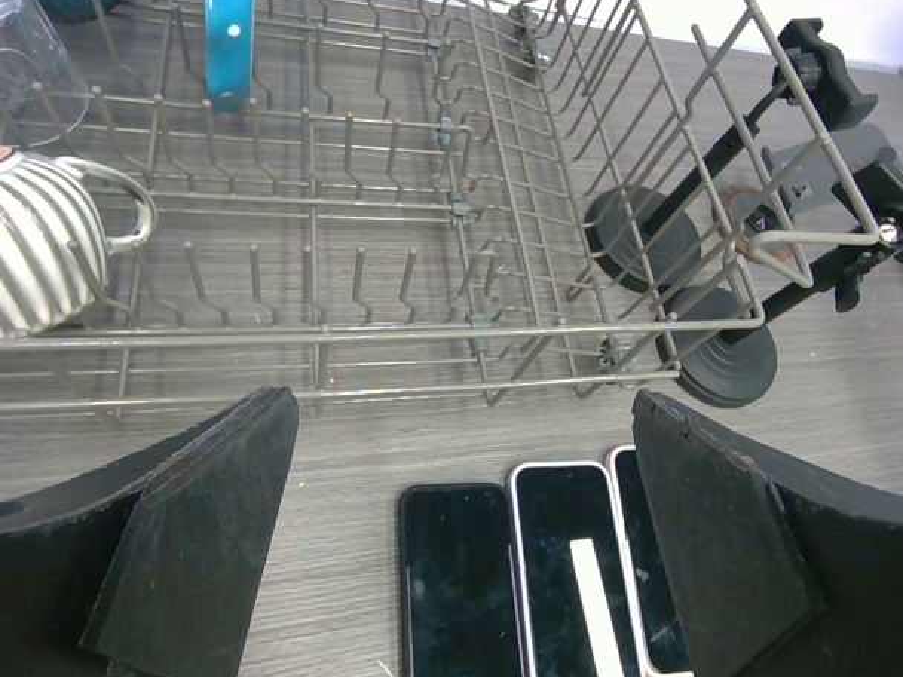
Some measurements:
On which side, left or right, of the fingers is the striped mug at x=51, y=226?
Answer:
left
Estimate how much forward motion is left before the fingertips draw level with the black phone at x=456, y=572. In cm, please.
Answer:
3.2 cm
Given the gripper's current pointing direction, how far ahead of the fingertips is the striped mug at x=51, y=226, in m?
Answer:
0.128 m
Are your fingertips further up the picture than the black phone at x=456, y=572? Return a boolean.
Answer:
true
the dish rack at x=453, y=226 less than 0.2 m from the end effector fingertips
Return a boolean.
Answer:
false
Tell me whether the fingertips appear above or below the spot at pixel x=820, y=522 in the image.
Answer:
above
